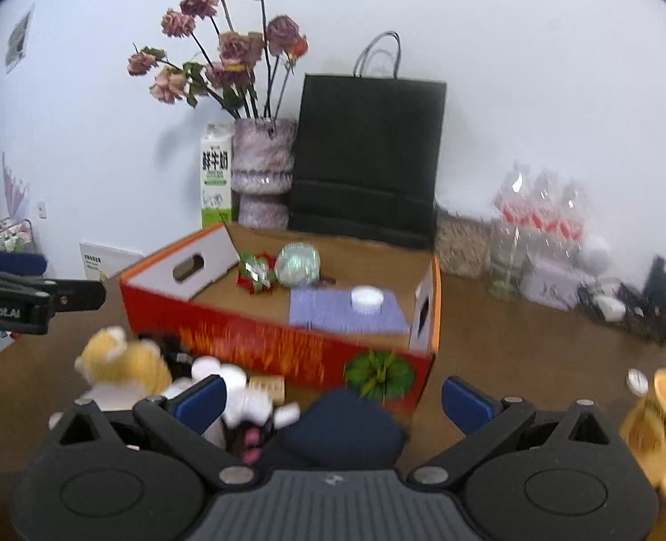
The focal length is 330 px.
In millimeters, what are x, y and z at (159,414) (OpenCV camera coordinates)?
(-46, 37, 73)

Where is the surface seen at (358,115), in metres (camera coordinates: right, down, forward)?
(0.043, -0.264, 0.520)

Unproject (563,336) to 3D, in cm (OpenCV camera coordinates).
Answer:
(34.6, 9.1, 40.1)

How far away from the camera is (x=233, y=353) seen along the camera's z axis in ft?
0.969

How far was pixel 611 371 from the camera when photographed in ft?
1.055

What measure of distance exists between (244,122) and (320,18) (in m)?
0.294

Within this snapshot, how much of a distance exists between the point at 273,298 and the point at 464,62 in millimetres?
558

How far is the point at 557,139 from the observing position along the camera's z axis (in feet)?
1.650

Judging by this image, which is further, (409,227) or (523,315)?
(409,227)

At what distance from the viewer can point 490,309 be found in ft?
1.507

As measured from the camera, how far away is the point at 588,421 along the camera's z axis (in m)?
0.065

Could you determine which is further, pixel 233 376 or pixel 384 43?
pixel 384 43

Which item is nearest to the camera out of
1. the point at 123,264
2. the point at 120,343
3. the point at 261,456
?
the point at 261,456

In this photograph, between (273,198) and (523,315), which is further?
(273,198)

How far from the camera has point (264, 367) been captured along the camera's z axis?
0.958 feet

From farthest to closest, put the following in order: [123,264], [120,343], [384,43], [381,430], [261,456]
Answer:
[123,264]
[384,43]
[120,343]
[381,430]
[261,456]

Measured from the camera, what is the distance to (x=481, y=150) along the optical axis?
0.569 m

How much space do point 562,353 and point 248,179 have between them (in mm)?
600

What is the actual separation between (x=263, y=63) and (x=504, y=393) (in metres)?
0.678

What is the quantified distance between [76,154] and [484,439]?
140.3 cm

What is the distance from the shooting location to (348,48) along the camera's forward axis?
1.860 feet

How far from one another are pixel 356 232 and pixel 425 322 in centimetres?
29.4

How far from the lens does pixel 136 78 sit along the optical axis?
734mm
